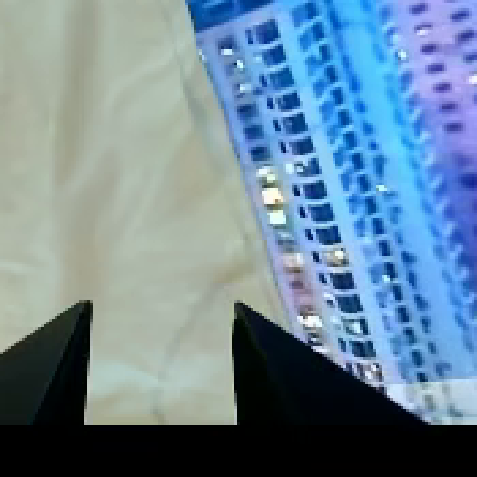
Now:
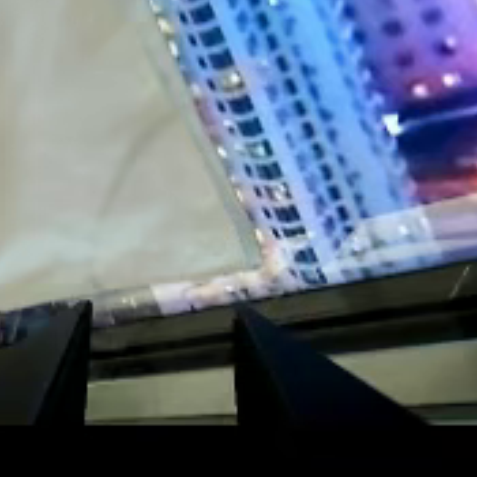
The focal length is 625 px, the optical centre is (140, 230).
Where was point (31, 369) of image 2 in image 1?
on the gripper
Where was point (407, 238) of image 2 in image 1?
[450, 410]
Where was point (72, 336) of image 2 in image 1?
on the gripper
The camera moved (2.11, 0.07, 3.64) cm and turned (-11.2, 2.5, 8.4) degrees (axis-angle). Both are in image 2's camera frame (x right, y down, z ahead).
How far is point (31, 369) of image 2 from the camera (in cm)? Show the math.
Match in image 1: it moves with the camera, so can't triangulate
Estimated depth ~ 11.7 cm
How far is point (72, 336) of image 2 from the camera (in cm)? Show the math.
Match in image 1: it moves with the camera, so can't triangulate
Estimated depth ~ 13.5 cm
